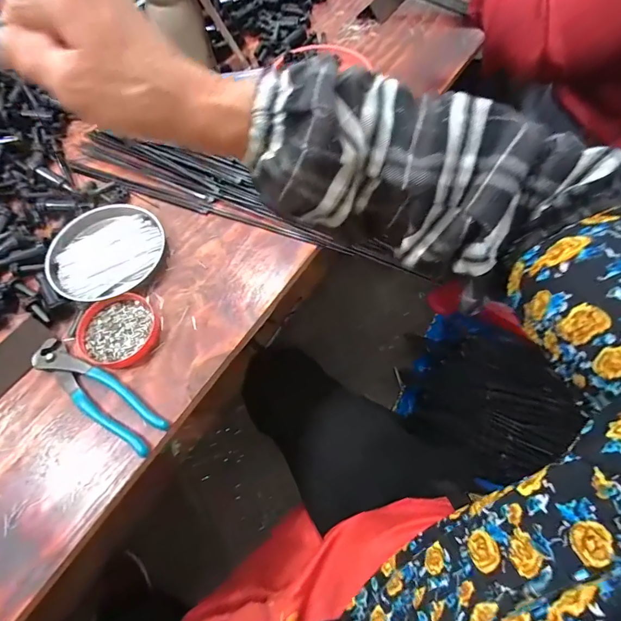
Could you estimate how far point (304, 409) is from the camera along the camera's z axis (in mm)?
602

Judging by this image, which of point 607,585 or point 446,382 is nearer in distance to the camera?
point 607,585

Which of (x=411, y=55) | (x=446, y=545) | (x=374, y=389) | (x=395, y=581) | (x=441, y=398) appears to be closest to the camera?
(x=446, y=545)

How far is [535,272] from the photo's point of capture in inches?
8.22

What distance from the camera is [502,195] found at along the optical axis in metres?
0.203

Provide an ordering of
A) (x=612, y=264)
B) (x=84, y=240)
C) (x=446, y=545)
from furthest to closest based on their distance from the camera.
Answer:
(x=84, y=240) → (x=446, y=545) → (x=612, y=264)

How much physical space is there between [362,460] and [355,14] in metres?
0.756

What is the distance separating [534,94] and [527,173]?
2.271ft

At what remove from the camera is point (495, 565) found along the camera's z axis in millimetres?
204

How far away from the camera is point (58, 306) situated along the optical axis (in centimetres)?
42.0

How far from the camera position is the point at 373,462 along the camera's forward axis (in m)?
0.572

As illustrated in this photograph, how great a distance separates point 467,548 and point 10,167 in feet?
2.237

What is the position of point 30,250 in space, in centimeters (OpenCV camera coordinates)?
(-33.3, -7.1, 45.8)

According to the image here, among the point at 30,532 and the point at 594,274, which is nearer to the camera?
the point at 594,274

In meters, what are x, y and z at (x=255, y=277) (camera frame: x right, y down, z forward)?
(-0.062, -0.037, 0.439)

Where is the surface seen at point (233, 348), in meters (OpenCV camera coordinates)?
(-0.081, 0.040, 0.405)

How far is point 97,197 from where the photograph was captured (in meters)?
0.501

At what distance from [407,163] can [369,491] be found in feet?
1.588

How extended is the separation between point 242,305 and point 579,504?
0.330 m

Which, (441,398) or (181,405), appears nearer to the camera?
(181,405)

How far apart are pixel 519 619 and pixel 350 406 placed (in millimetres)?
442

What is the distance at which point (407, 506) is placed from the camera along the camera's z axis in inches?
15.99

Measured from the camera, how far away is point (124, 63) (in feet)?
0.622
